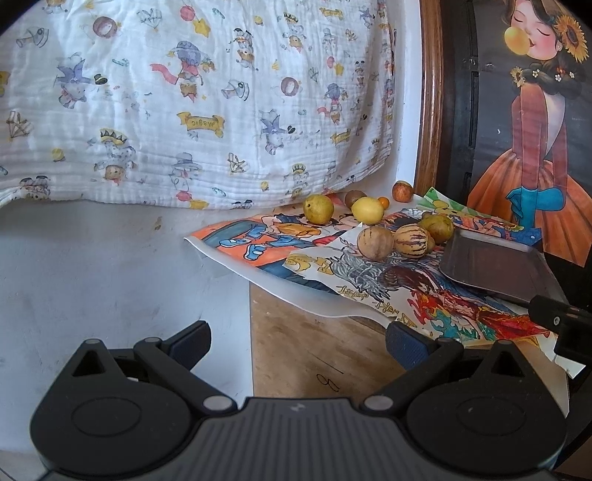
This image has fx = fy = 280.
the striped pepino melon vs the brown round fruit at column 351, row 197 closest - The striped pepino melon.
